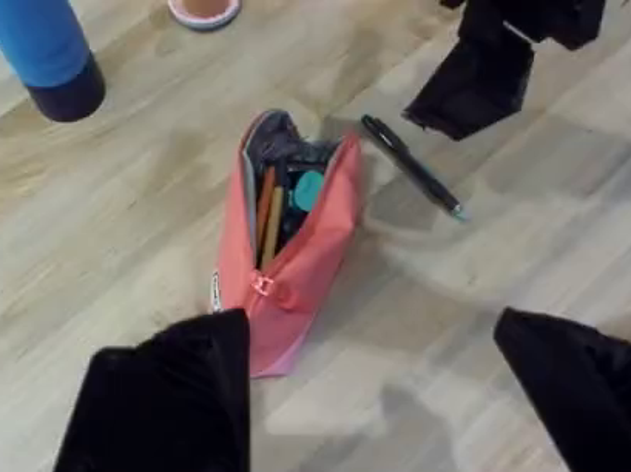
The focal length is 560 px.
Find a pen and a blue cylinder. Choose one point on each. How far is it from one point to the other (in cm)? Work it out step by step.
Pen: at (381, 133), depth ≈ 55.0 cm
Blue cylinder: at (36, 30), depth ≈ 46.9 cm
Offset in the image plane ≈ 31.5 cm
Depth offset = 55.0 - 46.9 = 8.1 cm
Straight-line distance = √(offset in the image plane² + depth offset²) = √(31.5² + 8.1²) = 32.5 cm
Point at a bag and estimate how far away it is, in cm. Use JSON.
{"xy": [278, 287], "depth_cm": 42.5}
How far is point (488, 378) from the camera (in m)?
0.481
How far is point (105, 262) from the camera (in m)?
0.527
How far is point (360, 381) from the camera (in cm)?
48.4
